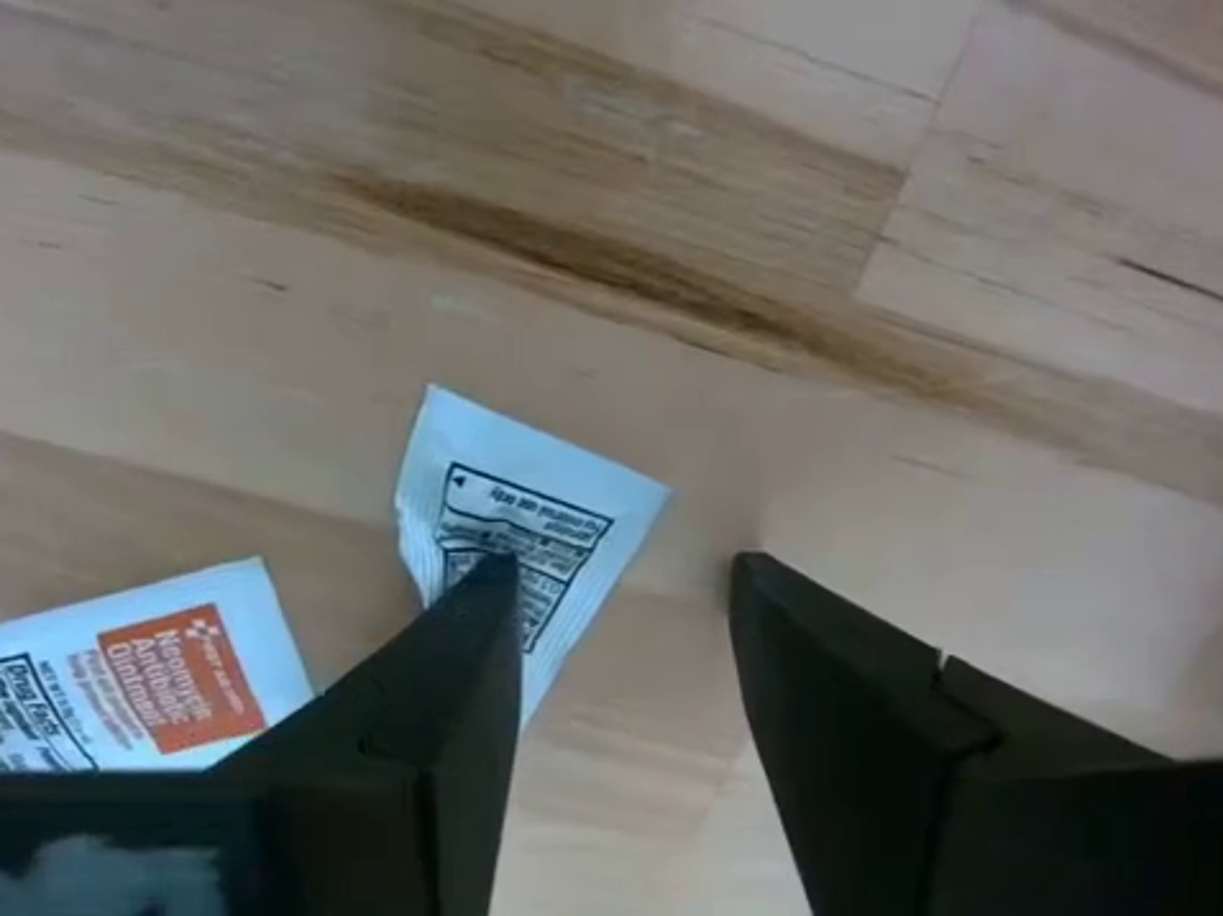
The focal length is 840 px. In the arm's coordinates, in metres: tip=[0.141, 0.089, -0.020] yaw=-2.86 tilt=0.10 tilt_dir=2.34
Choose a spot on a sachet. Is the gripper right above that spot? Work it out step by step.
Sachet: at (515, 543)
Where the gripper would land: (647, 600)
Gap right in the picture ≈ -0.017 m
Gap up in the picture ≈ 0.010 m
Picture right, in the arm's axes = (cos(yaw), sin(yaw)) = (cos(-2.86), sin(-2.86)) = (-0.961, -0.278)
Picture up, in the arm's axes = (-sin(yaw), cos(yaw)) = (0.278, -0.961)
Move = gap right × picture right + gap up × picture up = -0.017 × (-0.961, -0.278) + 0.010 × (0.278, -0.961) = (0.019, -0.005) m
Goal = tip + move = (0.141, 0.089) + (0.019, -0.005) = (0.160, 0.084) m
Length of the move = √(0.019² + (-0.005)²) = 0.01965 m
Lined up (within 0.02 m)? 0.01965 < 0.02, so yes
